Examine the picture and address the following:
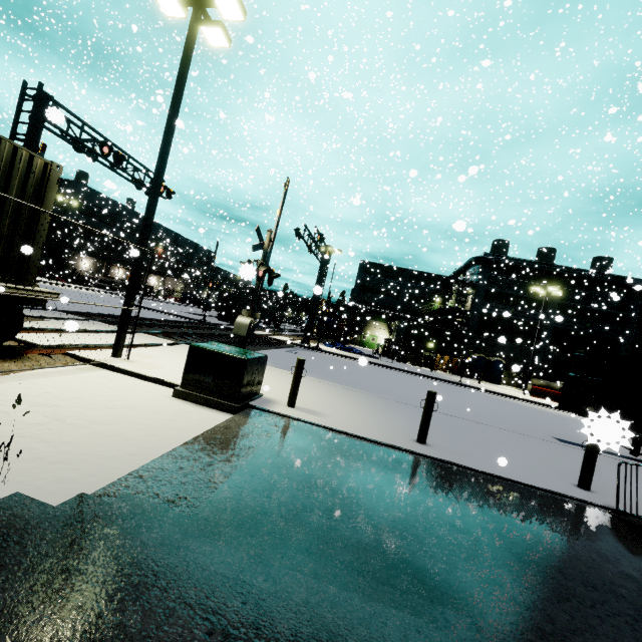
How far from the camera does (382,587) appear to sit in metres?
2.48

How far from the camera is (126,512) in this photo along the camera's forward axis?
232cm

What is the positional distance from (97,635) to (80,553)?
2.54ft

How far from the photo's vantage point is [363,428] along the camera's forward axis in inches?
282

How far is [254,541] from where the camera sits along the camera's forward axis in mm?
2664

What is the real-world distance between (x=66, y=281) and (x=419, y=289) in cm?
5401

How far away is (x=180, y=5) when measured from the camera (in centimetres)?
873

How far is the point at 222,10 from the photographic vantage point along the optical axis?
28.2 ft

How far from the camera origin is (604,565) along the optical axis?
3.96 meters

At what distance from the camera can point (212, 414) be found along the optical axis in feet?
20.7

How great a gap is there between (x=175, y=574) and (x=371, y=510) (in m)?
2.95

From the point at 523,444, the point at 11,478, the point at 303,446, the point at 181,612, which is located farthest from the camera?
the point at 523,444

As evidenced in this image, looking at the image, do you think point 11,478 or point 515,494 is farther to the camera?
point 515,494

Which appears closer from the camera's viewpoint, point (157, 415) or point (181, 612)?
point (181, 612)

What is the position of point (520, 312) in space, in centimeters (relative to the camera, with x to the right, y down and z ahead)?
(2342, -100, 3775)

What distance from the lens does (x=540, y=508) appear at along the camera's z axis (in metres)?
5.22

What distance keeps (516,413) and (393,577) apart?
17619mm

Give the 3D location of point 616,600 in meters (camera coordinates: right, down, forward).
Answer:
(3.08, 2.91, 3.34)

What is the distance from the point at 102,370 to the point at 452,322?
41.5 m

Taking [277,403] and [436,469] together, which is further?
[277,403]

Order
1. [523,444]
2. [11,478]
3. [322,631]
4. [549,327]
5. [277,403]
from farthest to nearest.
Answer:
[549,327] → [523,444] → [277,403] → [11,478] → [322,631]

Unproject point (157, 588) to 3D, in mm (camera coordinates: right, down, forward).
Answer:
(-774, 1269, 1523)

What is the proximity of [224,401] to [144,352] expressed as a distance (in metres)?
4.84
